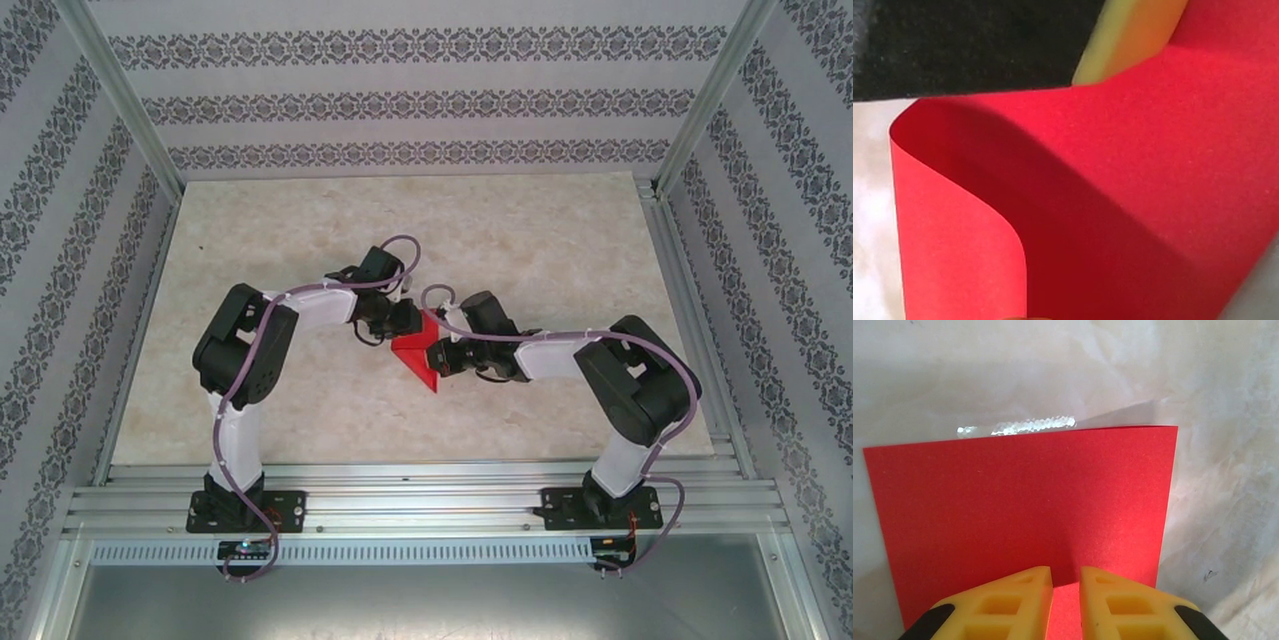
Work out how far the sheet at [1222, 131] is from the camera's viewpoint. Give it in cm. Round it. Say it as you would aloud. Ten centimetres.
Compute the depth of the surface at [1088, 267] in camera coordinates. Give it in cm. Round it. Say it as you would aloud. Eleven centimetres.
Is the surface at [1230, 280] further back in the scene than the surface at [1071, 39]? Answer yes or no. Yes.
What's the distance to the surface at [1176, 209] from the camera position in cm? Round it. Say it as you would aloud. Ten centimetres.
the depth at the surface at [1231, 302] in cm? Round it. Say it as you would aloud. Ten centimetres.
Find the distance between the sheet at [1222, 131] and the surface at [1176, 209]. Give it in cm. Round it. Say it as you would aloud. Two centimetres.
